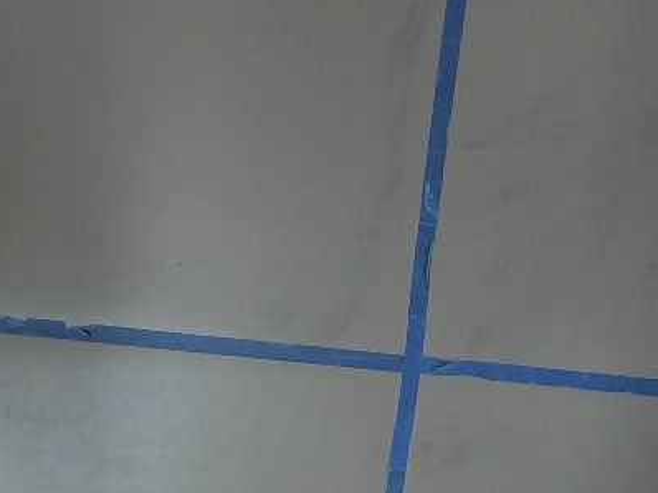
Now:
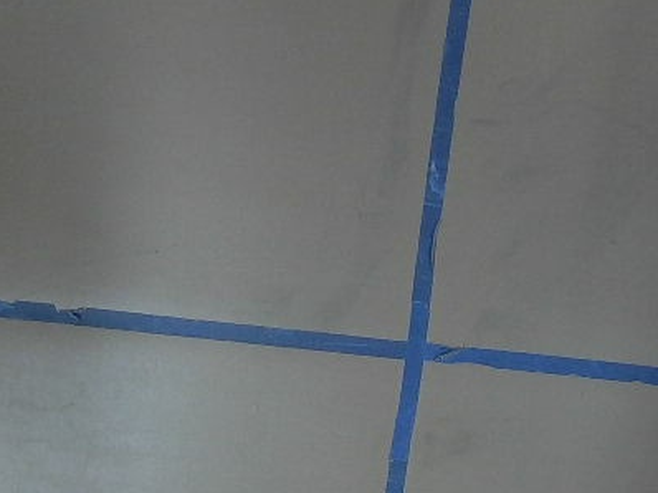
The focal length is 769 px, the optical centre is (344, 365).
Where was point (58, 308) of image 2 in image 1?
[69, 325]
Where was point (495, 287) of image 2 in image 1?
[488, 302]
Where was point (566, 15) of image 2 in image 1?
[553, 43]
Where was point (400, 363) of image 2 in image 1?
[398, 376]
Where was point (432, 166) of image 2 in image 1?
[426, 187]
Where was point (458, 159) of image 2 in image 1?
[452, 180]
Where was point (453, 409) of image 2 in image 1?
[449, 420]
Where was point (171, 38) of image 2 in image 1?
[176, 68]
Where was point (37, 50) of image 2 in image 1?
[49, 79]
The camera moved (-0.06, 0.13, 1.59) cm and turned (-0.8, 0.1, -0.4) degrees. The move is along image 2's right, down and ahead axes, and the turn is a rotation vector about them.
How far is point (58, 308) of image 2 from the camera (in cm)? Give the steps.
Match in image 1: (69, 325)
Lens distortion: small
Without the rotation = (69, 325) rotated by (0.8, -0.1, 0.4) degrees = (68, 312)
Shift in x = 68 − 58 = 10 px
Pixels from centre = 68 − 344 = -276 px
Depth = (focal length × move right − pixels from centre × move ahead) ÷ shift = (769 × (-0.06) − (-276) × 1.59) ÷ 10 = (-46.14 − (-438.84)) ÷ 10 = 392.7 ÷ 10 = 39.3 cm
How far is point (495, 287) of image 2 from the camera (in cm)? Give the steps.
Match in image 1: (488, 302)
Lens distortion: small
Without the rotation = (488, 302) rotated by (0.8, -0.1, 0.4) degrees = (487, 292)
Shift in x = 487 − 495 = -8 px, too small to triangulate
Depth ≈ 40.2 cm
